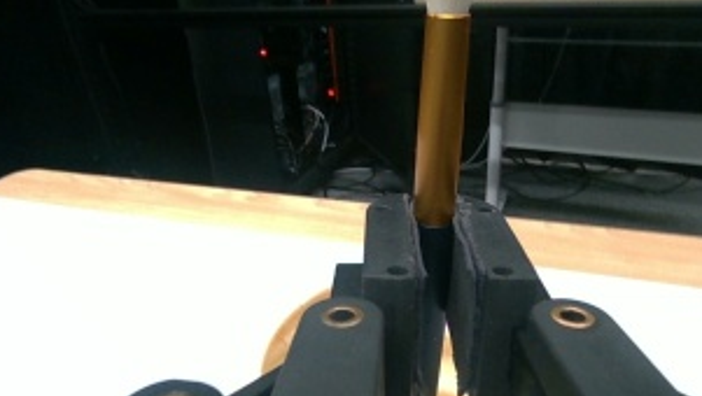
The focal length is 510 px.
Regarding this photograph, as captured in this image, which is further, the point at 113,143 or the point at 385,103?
the point at 385,103

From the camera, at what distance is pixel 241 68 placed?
4.936ft

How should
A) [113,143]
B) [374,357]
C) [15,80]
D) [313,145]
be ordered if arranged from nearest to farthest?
[374,357], [15,80], [113,143], [313,145]

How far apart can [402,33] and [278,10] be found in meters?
0.589

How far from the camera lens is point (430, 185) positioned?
0.325ft

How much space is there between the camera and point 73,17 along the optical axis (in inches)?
53.26

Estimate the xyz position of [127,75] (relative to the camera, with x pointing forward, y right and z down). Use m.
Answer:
(1.454, -0.609, -0.333)

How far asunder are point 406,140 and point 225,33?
64.5 cm

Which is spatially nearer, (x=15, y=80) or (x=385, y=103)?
(x=15, y=80)

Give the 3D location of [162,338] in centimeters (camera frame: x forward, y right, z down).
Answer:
(30.7, -11.2, 8.5)

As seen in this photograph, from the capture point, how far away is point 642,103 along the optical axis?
1.428 meters

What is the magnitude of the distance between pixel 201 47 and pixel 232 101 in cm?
17.1

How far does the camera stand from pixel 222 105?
1.490 meters

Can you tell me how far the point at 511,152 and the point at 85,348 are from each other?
72.67 inches

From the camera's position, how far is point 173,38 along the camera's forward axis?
135.3cm

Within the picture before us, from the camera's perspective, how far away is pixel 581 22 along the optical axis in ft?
2.917

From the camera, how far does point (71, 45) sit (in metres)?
1.385

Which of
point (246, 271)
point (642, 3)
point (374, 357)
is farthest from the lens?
point (642, 3)

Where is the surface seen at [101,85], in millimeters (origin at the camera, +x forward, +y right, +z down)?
(1440, -671, -304)

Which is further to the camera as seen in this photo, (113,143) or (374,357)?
(113,143)

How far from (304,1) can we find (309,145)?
541 mm

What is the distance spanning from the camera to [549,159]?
196.8 cm

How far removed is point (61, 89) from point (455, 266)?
61.34 inches
